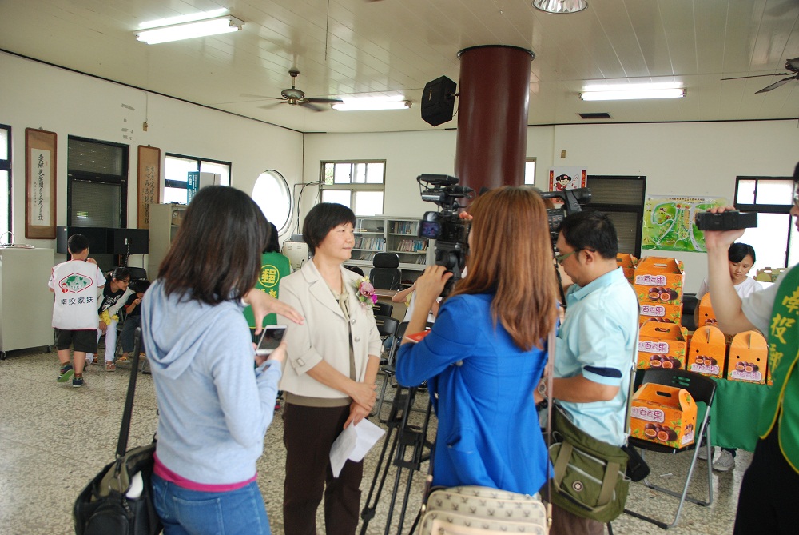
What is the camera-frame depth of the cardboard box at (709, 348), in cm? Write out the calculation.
Edges: (707, 325), (706, 375)
Physical size parallel to the image plane ≈ 32.2 cm
Size in the image = √((707 − 706)² + (375 − 325)²) = 50 px
Focal length ≈ 550 px
Distance from the camera = focal length × physical size ÷ size in the image = 550 × 32.2 ÷ 50 = 354.2 cm
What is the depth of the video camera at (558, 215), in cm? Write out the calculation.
Edges: (554, 191), (554, 249)
Physical size parallel to the image plane ≈ 22.1 cm
Size in the image = 249 − 191 = 58 px
Distance from the camera = focal length × physical size ÷ size in the image = 550 × 22.1 ÷ 58 = 209.6 cm
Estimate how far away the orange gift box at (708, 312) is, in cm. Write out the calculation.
Edges: (706, 292), (708, 325)
Physical size parallel to the image plane ≈ 24.2 cm
Size in the image = √((708 − 706)² + (325 − 292)²) = 33 px
Distance from the camera = focal length × physical size ÷ size in the image = 550 × 24.2 ÷ 33 = 403.3 cm
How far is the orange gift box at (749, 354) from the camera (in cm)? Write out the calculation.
Edges: (749, 330), (749, 382)
Physical size parallel to the image plane ≈ 32.6 cm
Size in the image = 382 − 330 = 52 px
Distance from the camera = focal length × physical size ÷ size in the image = 550 × 32.6 ÷ 52 = 344.8 cm
